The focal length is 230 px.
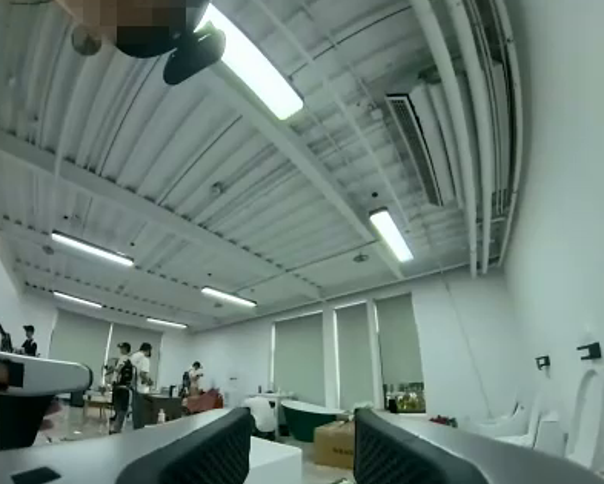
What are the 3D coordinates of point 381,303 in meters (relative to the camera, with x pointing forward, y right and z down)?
(4.101, 1.502, 1.105)

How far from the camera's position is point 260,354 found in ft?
16.575

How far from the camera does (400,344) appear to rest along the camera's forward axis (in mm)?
3534

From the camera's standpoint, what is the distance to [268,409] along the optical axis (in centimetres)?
320.0

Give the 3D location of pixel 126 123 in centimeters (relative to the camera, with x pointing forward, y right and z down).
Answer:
(164.4, -142.2, -105.8)

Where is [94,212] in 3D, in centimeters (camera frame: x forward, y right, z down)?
(241.6, -259.2, -50.2)

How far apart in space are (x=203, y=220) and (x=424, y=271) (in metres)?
3.420

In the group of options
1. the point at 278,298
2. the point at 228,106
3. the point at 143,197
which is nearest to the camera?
the point at 228,106

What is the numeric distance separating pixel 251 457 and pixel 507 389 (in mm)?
3458

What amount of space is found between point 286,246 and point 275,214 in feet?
2.313

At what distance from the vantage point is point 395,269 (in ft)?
11.267

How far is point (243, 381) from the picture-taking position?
4919 mm

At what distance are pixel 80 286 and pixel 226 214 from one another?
4630 mm

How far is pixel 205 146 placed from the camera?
194.1 cm

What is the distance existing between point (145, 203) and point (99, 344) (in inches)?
216.63

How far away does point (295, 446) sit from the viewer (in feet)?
9.124

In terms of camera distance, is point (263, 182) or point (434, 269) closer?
point (263, 182)

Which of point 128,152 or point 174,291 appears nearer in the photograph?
point 128,152

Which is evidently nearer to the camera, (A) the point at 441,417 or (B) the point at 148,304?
(A) the point at 441,417

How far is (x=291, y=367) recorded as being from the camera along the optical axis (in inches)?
180.94

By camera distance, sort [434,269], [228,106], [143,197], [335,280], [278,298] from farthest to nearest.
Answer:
[278,298] → [335,280] → [434,269] → [143,197] → [228,106]

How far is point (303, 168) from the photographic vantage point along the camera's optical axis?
1.934 meters

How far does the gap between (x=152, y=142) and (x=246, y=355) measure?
16.735 feet
